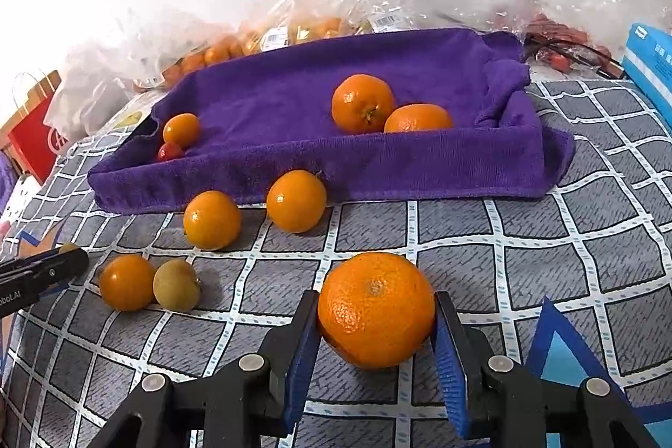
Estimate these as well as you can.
**Question:** After mirroring the image left-to-right, would the small orange fruit seen at x=181, y=130 sit to the right or left of the large orange mandarin seen at x=377, y=308?
**Answer:** Right

**Question:** Suppose the lens is sharp at the distance of the small orange fruit seen at x=181, y=130. Is the large orange mandarin seen at x=377, y=308 blurry from being behind the focus or in front of the focus?
**Answer:** In front of the focus

**Question:** For a time-of-flight sensor at the lens, would the large orange mandarin seen at x=377, y=308 or the small orange fruit seen at x=181, y=130 return its echo earlier? Answer the small orange fruit seen at x=181, y=130 or the large orange mandarin seen at x=377, y=308.
**Answer:** The large orange mandarin

**Question:** Which way should I push the large orange mandarin seen at x=377, y=308 to get it closer to the small orange fruit seen at x=181, y=130: right or left, from the camera's view?
**Answer:** Left

